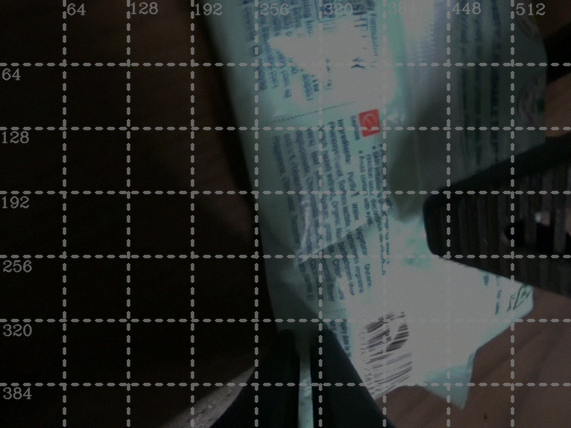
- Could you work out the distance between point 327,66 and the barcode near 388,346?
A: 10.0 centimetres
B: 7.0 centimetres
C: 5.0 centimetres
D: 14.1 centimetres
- B: 7.0 centimetres
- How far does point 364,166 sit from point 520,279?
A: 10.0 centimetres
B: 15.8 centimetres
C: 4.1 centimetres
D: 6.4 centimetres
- C: 4.1 centimetres
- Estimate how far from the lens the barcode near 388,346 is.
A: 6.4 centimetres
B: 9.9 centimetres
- B: 9.9 centimetres
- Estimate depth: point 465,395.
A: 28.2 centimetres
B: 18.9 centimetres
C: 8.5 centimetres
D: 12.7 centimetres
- D: 12.7 centimetres
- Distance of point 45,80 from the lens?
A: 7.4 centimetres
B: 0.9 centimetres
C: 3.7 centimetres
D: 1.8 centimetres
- A: 7.4 centimetres
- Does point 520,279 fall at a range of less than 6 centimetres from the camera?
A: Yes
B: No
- B: No
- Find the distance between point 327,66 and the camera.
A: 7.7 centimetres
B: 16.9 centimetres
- A: 7.7 centimetres
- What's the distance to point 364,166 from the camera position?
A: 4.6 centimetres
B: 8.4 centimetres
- B: 8.4 centimetres
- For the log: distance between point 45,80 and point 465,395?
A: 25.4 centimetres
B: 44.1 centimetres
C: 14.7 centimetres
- C: 14.7 centimetres
